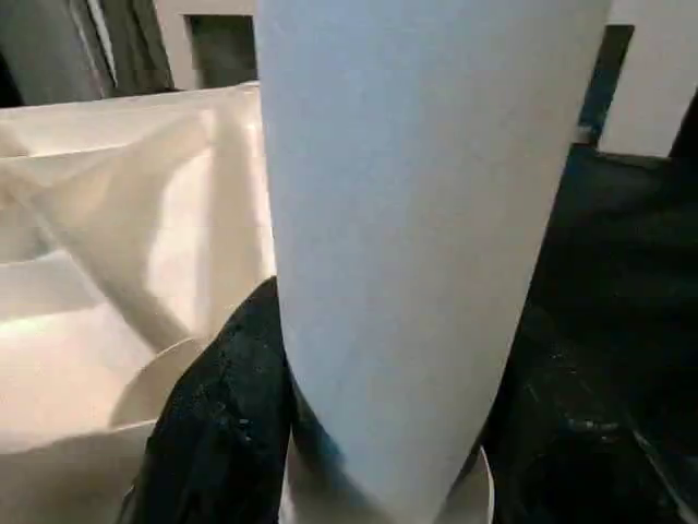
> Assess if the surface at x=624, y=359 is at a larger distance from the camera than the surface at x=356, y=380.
Yes
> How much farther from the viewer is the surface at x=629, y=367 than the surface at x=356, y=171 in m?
0.155
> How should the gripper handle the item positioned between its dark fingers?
It should apply gentle, even pressure from both sides so that the item neither slips nor becomes deformed.
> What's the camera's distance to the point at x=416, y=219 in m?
0.050
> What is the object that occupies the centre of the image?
It is a smooth, whitish, tapered cylindrical object that narrows towards the bottom of the image.
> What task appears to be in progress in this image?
Grasping or holding an object.
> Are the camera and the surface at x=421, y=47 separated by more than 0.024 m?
Yes
